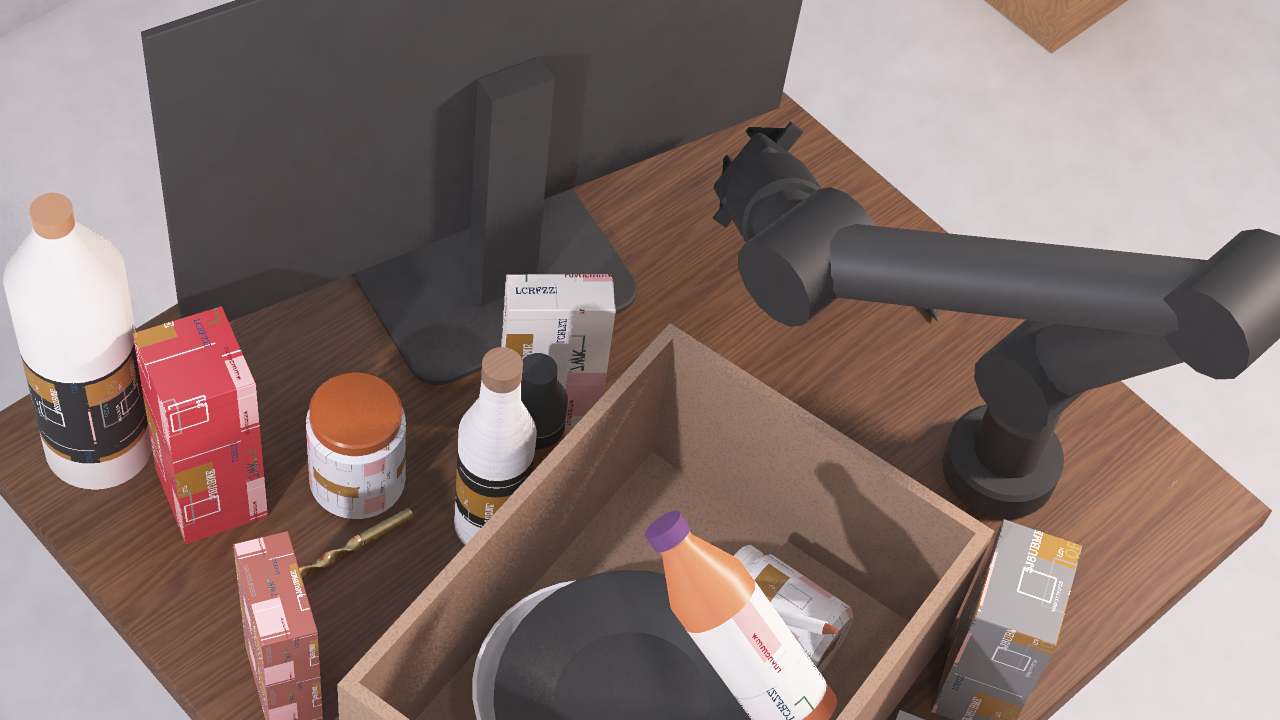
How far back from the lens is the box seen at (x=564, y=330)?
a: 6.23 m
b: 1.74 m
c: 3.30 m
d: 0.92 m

b

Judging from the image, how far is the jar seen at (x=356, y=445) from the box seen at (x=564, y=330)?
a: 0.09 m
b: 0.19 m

b

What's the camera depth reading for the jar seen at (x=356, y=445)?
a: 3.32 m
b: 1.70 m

b

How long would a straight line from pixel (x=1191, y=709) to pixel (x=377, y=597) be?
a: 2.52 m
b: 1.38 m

b

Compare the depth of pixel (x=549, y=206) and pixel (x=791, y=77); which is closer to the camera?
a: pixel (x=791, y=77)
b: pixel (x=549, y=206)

b

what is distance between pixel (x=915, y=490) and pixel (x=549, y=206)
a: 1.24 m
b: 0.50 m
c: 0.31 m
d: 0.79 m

b

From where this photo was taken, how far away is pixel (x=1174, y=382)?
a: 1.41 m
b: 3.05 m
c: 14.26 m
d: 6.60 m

b

